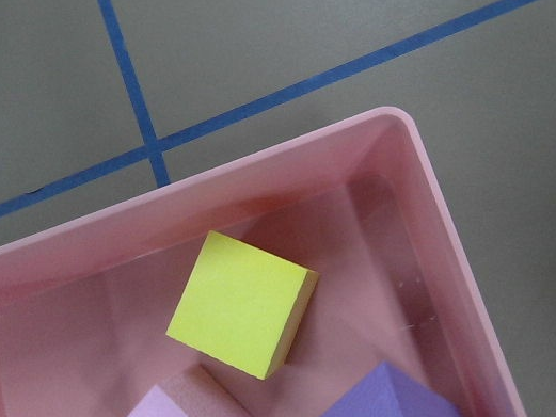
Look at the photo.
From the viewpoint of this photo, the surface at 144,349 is 34.0cm away.
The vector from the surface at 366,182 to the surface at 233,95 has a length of 11.6cm.
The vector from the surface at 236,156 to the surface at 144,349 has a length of 14.6cm.
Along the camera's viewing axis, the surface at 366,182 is 32.4cm out.
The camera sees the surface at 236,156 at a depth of 35.0cm.
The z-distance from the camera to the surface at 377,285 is 31.6cm.
